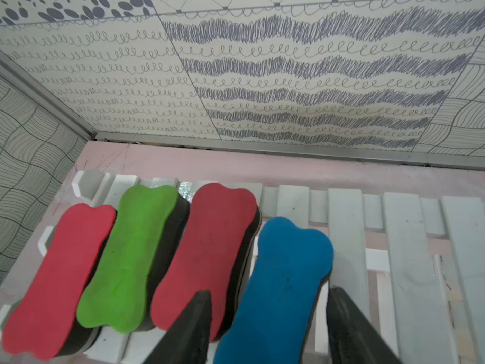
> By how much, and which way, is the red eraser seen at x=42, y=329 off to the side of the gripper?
It's 10.9 cm left.
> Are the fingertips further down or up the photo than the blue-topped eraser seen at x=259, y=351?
The fingertips are further up in the photo.
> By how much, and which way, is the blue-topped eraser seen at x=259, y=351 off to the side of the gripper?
It's 0.3 cm left.
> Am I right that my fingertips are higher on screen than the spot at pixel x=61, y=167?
No.
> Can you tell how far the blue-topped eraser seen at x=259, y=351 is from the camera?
The camera is 9.5 cm from the blue-topped eraser seen at x=259, y=351.
